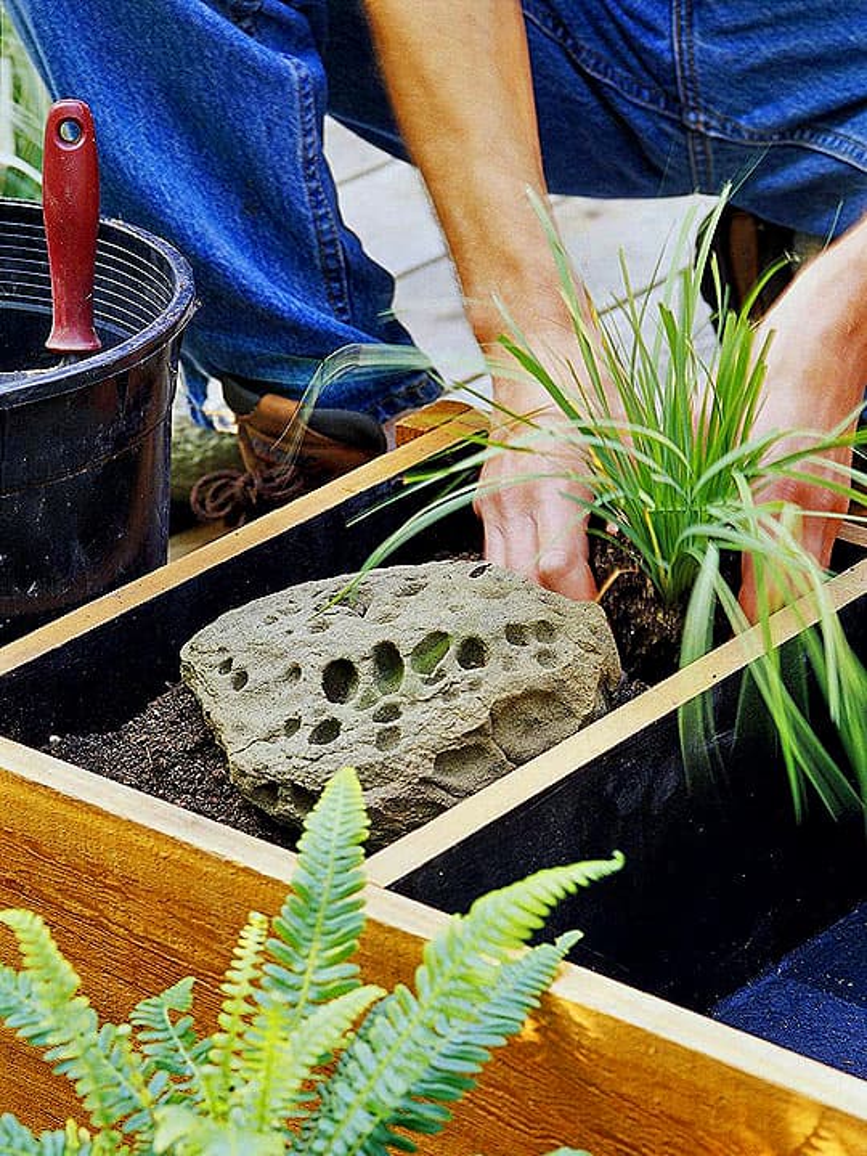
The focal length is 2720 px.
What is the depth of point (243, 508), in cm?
218.3
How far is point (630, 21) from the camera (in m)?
2.202
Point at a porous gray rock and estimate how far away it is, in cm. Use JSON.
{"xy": [397, 687], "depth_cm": 157.8}
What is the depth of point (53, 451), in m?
1.727
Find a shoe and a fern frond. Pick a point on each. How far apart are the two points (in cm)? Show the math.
Shoe: at (281, 453), depth ≈ 216.8 cm
Fern frond: at (323, 903), depth ≈ 131.0 cm
Gap across the image ≈ 26.5 cm
Depth gap = 216.8 - 131.0 = 85.8 cm
Distance = sqrt(gap across the image^2 + depth gap^2) = sqrt(26.5^2 + 85.8^2) = 89.8 cm
